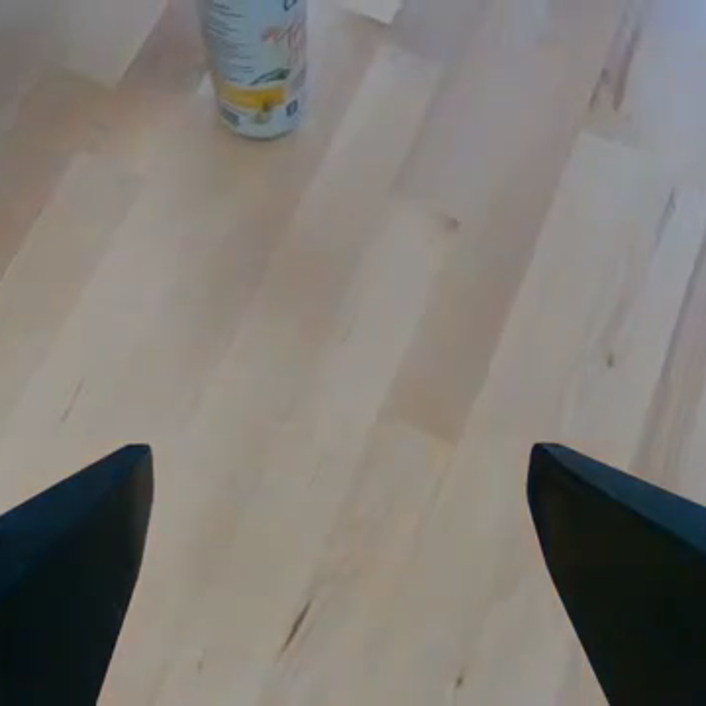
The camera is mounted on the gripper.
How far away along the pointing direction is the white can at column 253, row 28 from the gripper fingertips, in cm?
about 25.1 centimeters
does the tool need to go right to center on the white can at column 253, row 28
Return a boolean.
false
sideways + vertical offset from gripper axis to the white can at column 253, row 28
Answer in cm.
2.1 centimeters left; 10.3 centimeters up
